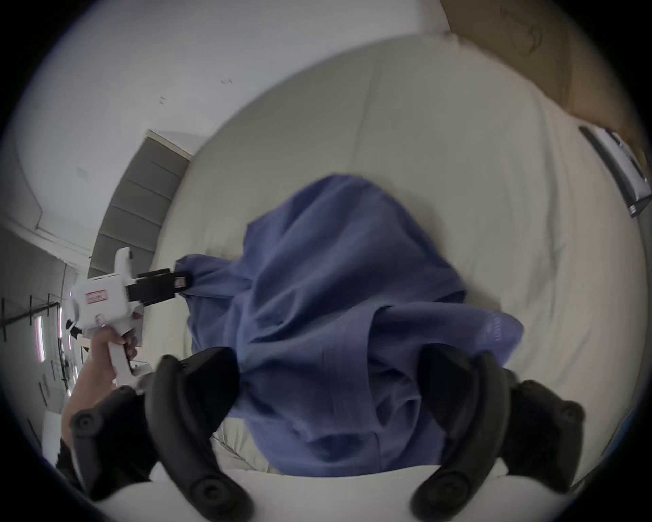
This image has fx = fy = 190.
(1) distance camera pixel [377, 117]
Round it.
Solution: 0.23m
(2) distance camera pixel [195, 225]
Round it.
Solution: 0.44m
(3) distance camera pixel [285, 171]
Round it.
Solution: 0.29m
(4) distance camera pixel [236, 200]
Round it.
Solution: 0.35m
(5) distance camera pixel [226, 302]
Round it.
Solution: 0.22m
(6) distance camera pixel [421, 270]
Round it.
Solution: 0.11m
